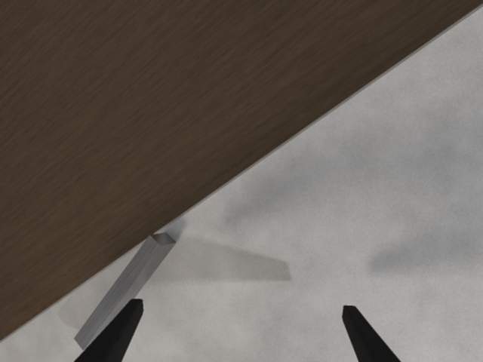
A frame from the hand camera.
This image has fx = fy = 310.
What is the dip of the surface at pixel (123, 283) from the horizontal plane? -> 0°
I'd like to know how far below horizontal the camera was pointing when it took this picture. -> 72°
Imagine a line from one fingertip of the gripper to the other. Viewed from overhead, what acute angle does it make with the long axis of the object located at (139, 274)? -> 52°
